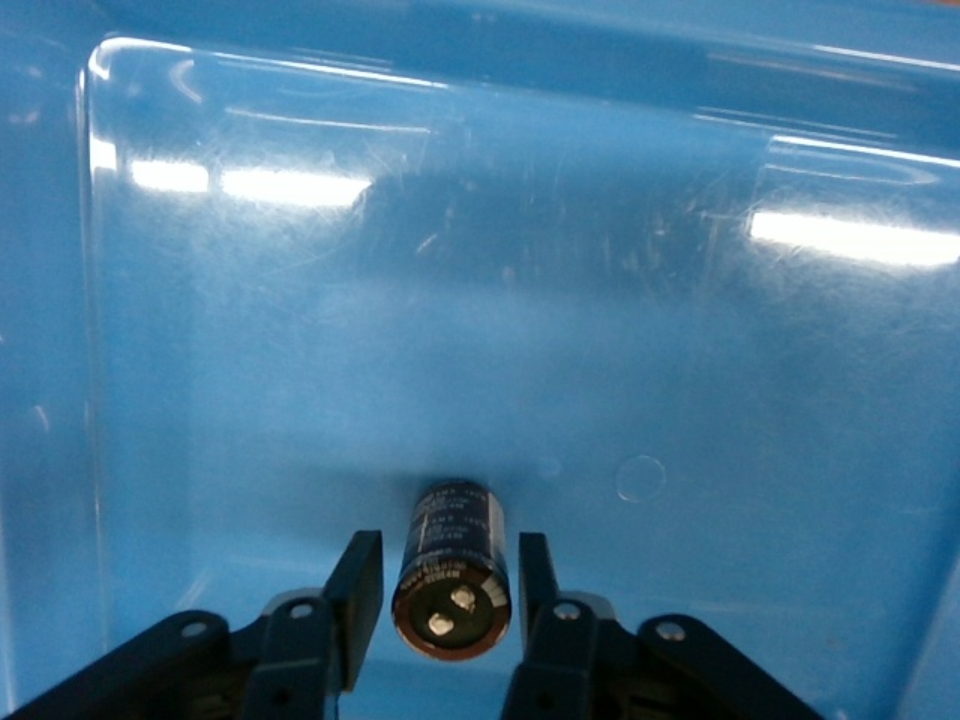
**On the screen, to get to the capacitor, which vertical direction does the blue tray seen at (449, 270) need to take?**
down

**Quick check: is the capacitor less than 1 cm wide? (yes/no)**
no

